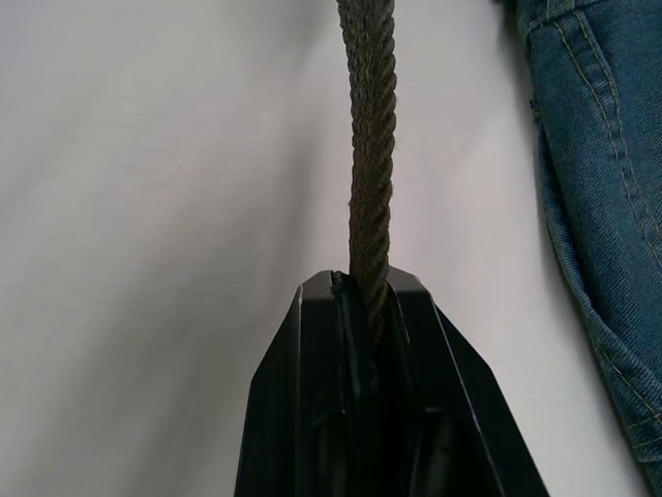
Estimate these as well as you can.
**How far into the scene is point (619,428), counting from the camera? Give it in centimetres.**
The depth is 13.9 centimetres.

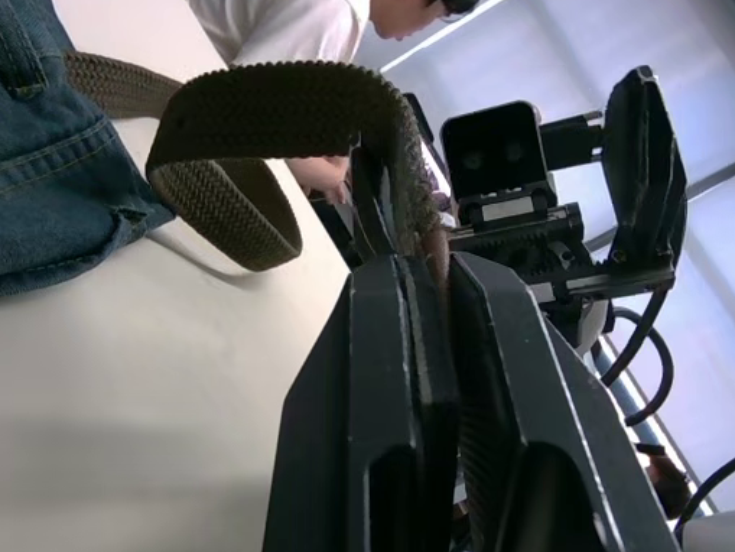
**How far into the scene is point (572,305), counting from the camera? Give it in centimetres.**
The depth is 20.4 centimetres.

